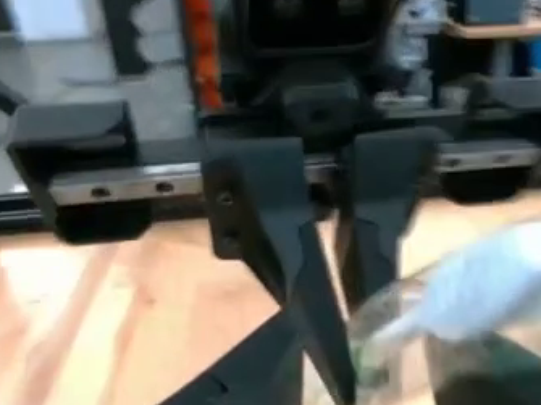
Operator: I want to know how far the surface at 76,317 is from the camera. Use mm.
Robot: 458
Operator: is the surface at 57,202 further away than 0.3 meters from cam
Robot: nope
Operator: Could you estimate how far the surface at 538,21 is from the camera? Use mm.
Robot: 1964
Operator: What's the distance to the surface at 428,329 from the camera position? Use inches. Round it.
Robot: 4
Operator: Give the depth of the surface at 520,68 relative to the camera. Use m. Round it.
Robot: 2.32
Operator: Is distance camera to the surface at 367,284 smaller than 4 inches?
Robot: nope
